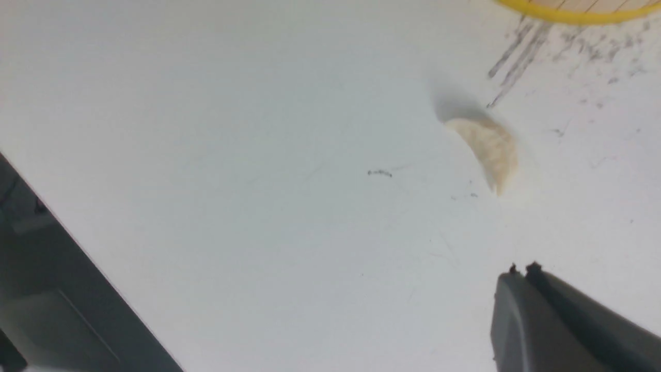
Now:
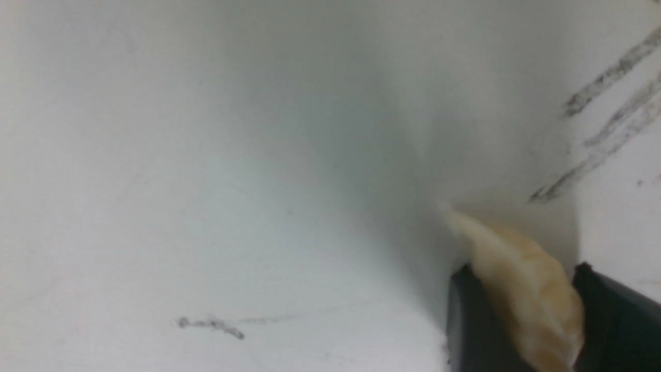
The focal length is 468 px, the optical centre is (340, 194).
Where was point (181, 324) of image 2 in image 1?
[368, 173]
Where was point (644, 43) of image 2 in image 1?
[511, 48]
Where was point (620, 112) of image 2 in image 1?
[510, 72]
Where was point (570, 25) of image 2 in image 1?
[482, 48]
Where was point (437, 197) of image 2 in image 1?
[451, 112]
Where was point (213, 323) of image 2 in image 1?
[379, 171]
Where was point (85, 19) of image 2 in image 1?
[329, 77]
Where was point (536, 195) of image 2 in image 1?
[488, 105]
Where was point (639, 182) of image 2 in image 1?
[526, 94]
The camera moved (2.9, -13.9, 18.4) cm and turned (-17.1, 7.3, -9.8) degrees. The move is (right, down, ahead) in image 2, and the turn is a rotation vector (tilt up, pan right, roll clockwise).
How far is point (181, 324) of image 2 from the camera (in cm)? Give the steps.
Match in image 1: (368, 173)
Lens distortion: small
Without the rotation = (368, 173) rotated by (17.1, -7.3, 9.8) degrees = (324, 28)
Shift in y = 28 - 324 = -296 px
Pixels from centre = 28 - 194 = -166 px
Depth = (focal length * move down - pixels from centre * move ahead) / shift = (468 * (-13.9) - (-166) * 18.4) / (-296) = (-6505.2 - (-3054.4)) / (-296) = -3450.8 / (-296) = 11.7 cm
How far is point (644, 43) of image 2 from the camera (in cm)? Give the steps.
Match in image 1: (511, 48)
Lens distortion: small
Without the rotation = (511, 48) rotated by (17.1, -7.3, 9.8) degrees = (502, -83)
Shift in x = 502 - 644 = -142 px
Pixels from centre = 502 - 340 = 162 px
Depth = (focal length * move right - pixels from centre * move ahead) / shift = (468 * 2.9 - 162 * 18.4) / (-142) = (1357.2 - 2980.8) / (-142) = -1623.6 / (-142) = 11.4 cm
